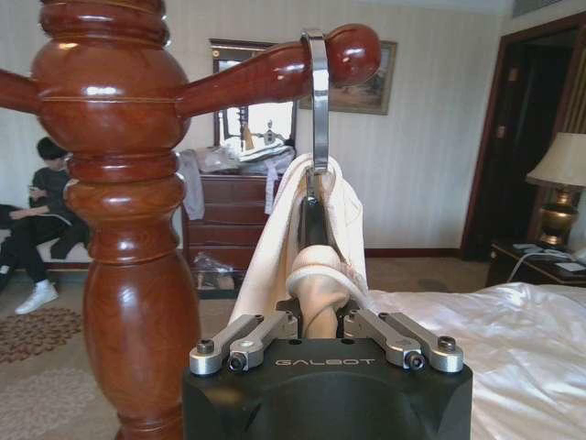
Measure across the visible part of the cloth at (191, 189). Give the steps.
Physical size ≈ 54.8 cm
Edges: (186, 149), (196, 219)
Size in the image = √((196 - 186)² + (219 - 149)²) = 71 px
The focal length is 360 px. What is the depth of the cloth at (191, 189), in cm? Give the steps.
Depth = focal length · physical size / size in the image = 360 · 54.8 / 71 = 277.9 cm
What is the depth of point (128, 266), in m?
0.234
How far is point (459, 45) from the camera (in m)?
3.206
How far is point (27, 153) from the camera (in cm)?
298.8
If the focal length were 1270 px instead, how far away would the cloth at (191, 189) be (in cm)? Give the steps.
Depth = focal length · physical size / size in the image = 1270 · 54.8 / 71 = 980.2 cm
